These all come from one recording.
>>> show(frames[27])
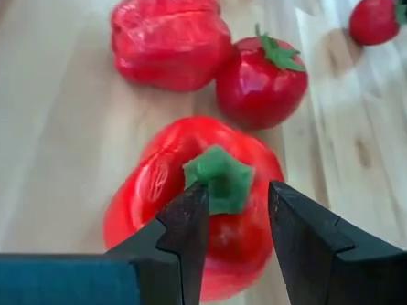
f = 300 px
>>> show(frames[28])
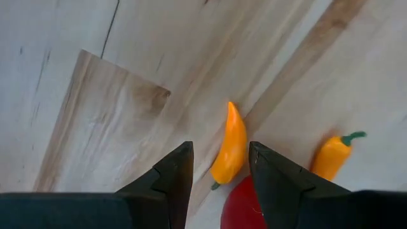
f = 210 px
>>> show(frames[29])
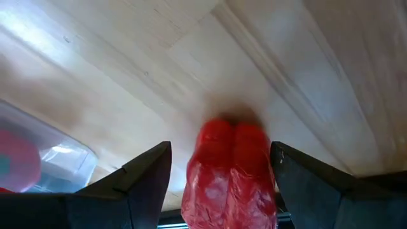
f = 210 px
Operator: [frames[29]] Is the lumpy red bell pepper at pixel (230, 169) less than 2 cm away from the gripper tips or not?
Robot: Yes.
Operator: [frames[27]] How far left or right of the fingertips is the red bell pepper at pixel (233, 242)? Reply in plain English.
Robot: My estimate is 0.3 cm left.
